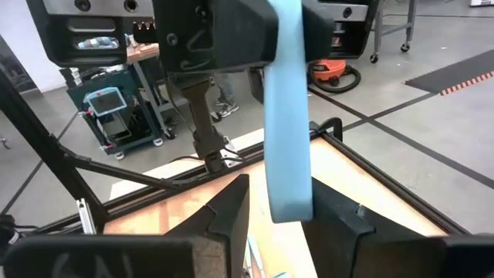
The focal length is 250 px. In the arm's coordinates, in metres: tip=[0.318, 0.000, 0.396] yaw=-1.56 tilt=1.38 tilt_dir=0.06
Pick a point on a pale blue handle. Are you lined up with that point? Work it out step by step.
Pale blue handle: at (287, 141)
Spot straight below the gripper: (272, 183)
Error right in the image ≈ 0.009 m
Error up in the image ≈ -0.014 m (as if seen from straight overhead; perspective puts the point's pixel above the landing spot)
Image right, in the arm's axes = (cos(yaw), sin(yaw)) = (cos(-1.56), sin(-1.56)) = (0.011, -1.000)
Image up, in the arm's axes = (-sin(yaw), cos(yaw)) = (1.000, 0.011)
Move = error right * image right + error up * image up = 0.009 * (0.011, -1.000) + (-0.014) * (1.000, 0.011) = (-0.014, -0.009) m
Target = tip + move = (0.318, 0.000) + (-0.014, -0.009) = (0.304, -0.009) m
Length of the move = sqrt((-0.014)^2 + (-0.009)^2) = 0.017 m
Lined up (within 0.02 m)? 0.017 < 0.02, so yes
